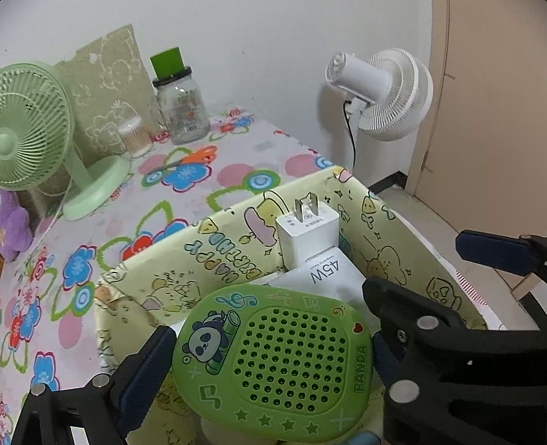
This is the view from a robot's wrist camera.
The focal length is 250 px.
1. which one closer to camera, the white plug charger at <308, 230> or the point at <293, 353>? Format: JSON
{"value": "point at <293, 353>"}
2. quick q: the yellow cartoon-print box at <225, 226> under 13 cm from the cam? Format: JSON
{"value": false}
3. distance camera the point at <324, 331>
Measure in centimetres. Format: JSON
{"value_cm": 10.3}
4. What's the distance between the white plug charger at <308, 230> and the green panda speaker at <273, 365>? Measure in centimetres. Format: JSON
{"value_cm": 9.1}
5. What distance is the green panda speaker at <273, 365> from the camera at? Measure in centimetres. Format: JSON
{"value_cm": 9.1}
6. Depth estimate for the point at <381, 358>, please. Measure in centimetres. Format: JSON
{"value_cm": 8.4}
